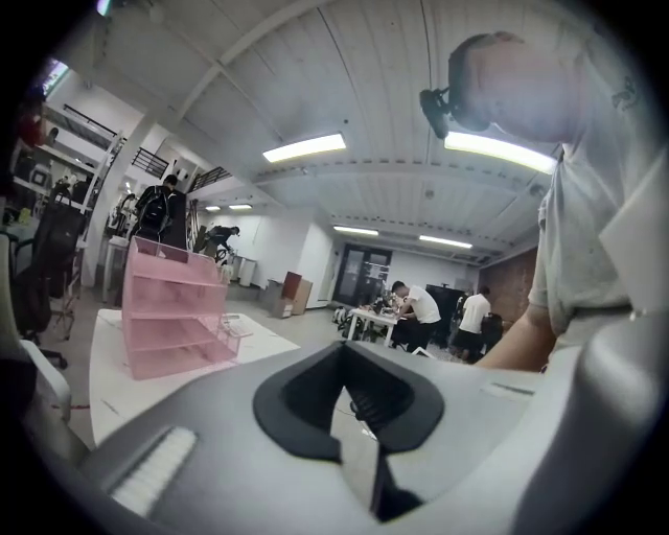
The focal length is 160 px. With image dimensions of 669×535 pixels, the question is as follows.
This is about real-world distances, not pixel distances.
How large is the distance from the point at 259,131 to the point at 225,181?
9.345 ft

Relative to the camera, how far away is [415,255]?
5025 mm

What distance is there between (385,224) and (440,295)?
9.173ft

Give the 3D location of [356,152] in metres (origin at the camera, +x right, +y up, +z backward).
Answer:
(0.268, 1.626, -1.959)

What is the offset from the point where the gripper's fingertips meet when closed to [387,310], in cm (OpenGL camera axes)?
(90.2, -78.7, -268.4)

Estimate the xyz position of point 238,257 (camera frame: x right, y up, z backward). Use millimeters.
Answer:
(-2765, 227, -3970)

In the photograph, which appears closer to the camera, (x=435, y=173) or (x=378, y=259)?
(x=435, y=173)

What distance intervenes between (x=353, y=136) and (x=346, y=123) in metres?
0.210

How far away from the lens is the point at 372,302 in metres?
2.693

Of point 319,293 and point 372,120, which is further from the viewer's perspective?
point 319,293

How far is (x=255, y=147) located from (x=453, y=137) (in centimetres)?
287.5

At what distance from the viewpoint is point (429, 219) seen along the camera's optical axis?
10.626 ft

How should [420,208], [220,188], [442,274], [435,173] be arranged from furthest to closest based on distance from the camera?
[442,274], [220,188], [420,208], [435,173]

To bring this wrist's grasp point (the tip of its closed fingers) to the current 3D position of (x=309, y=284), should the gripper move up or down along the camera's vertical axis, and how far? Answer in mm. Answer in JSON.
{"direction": "down", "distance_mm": 439}

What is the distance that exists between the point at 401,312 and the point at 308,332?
68.31 inches

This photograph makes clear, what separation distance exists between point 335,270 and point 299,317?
245.0 cm

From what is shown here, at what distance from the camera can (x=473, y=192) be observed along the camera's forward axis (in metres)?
1.921

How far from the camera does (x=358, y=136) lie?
66.21 inches

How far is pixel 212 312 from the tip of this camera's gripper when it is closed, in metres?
0.451

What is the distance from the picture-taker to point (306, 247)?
12.812 ft

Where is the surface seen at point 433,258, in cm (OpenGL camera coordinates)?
(317.7, 23.7, -480.9)

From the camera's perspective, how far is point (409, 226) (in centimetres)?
377.8

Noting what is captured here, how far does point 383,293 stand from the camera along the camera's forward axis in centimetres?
334.6

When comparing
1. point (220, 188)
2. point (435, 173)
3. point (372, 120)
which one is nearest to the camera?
point (372, 120)

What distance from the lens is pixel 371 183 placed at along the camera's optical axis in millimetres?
2613

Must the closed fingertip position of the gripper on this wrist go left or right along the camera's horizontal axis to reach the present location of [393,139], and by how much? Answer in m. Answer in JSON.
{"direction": "right", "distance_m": 0.676}

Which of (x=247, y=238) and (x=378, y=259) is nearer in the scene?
(x=247, y=238)
